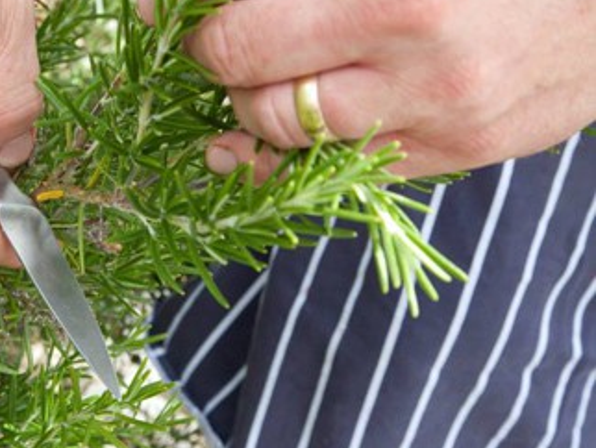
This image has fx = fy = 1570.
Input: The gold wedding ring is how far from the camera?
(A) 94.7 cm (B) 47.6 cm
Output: (B)
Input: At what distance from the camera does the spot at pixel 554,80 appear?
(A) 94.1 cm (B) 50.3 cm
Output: (B)
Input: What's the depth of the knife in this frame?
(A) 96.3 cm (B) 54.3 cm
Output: (B)
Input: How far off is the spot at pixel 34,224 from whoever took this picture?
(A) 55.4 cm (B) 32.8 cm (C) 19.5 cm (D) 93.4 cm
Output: (A)
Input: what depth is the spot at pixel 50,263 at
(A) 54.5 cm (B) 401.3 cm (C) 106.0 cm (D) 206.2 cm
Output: (A)
